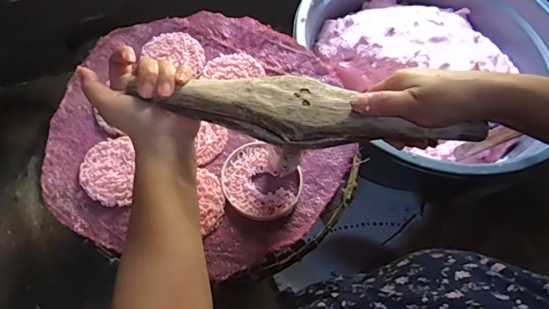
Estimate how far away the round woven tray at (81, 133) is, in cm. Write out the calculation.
Edges: (45, 147), (357, 147)
True size ~ 36.1 cm
Size in pixels = 357 - 45 = 312 px
Focal length ~ 420 px
Depth = focal length * true size / size in pixels = 420 * 36.1 / 312 = 48.6 cm
